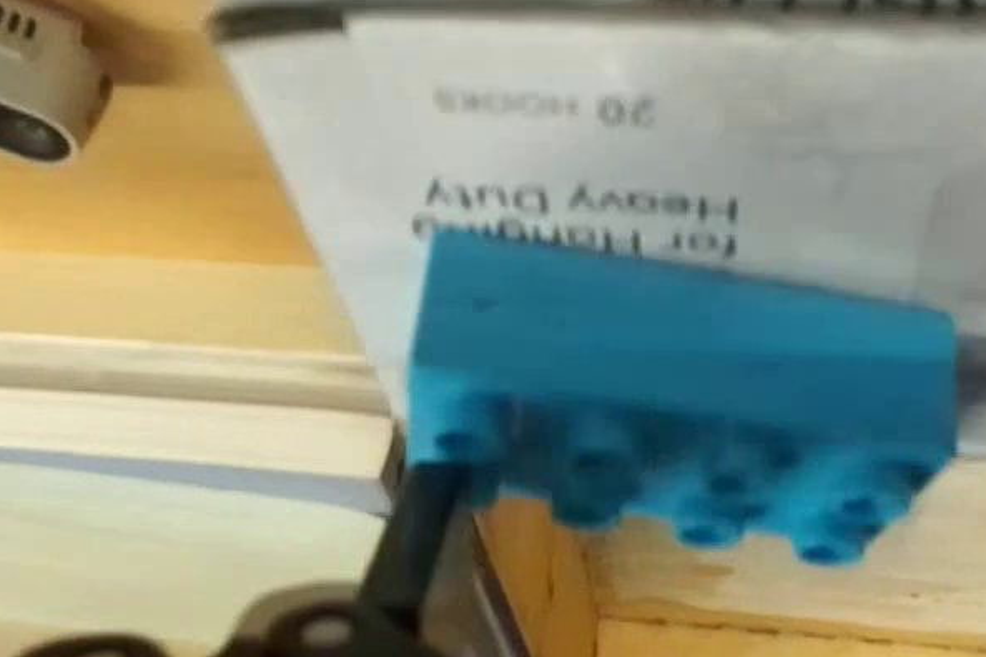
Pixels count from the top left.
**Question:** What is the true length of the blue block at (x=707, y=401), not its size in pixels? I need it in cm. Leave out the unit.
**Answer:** 6.3

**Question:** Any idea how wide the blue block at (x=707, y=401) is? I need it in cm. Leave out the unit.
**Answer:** 3.1

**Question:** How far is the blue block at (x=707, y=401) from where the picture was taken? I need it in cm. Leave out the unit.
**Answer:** 14.0

